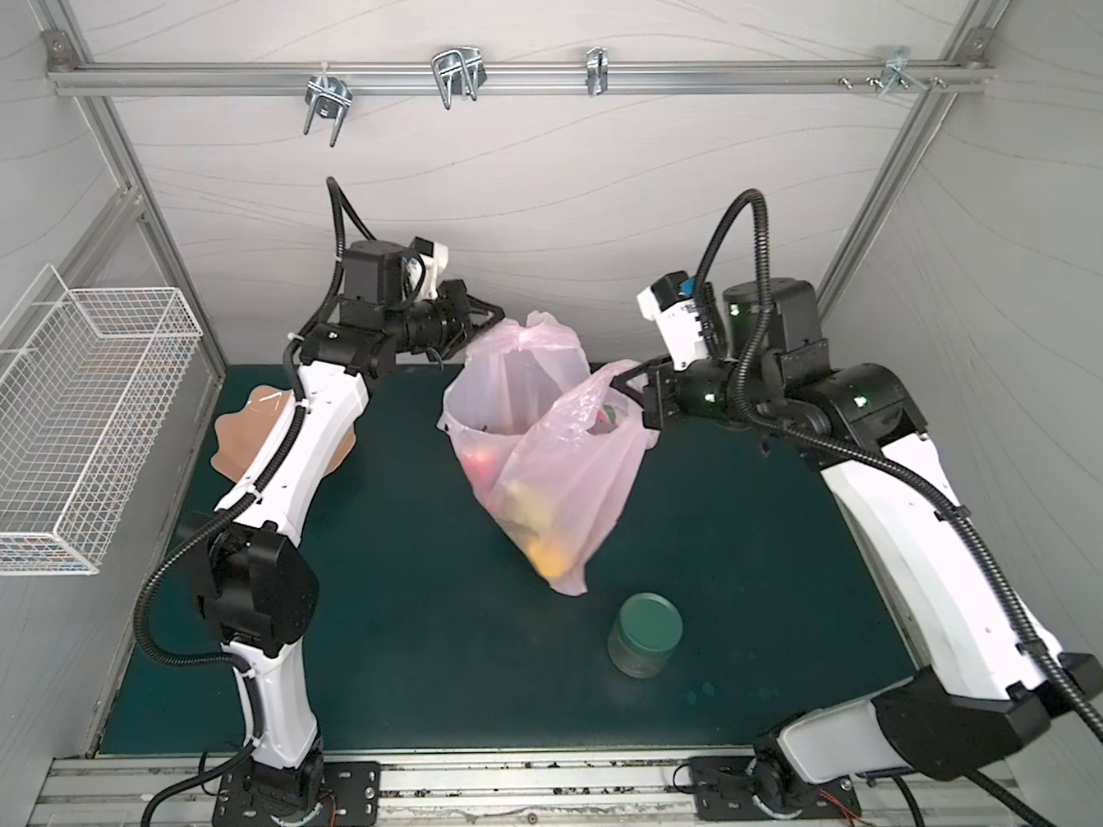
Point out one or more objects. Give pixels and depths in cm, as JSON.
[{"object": "metal crossbar rail", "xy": [865, 75], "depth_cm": 81.7}]
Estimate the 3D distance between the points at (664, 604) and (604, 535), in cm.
11.8
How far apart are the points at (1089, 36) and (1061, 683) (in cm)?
72.2
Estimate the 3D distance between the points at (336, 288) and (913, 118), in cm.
89.1
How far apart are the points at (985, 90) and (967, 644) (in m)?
0.80
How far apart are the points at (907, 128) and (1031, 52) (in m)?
0.17
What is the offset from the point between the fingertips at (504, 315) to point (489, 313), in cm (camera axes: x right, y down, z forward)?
-2.1, -0.1, -1.0
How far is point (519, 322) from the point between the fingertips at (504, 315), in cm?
3.7
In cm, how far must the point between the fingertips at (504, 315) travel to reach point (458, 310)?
10.1
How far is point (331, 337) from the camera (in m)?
0.61
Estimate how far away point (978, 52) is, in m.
0.80
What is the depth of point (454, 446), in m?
0.84
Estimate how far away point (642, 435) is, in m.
0.74
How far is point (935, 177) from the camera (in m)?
0.90
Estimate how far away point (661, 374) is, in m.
0.58
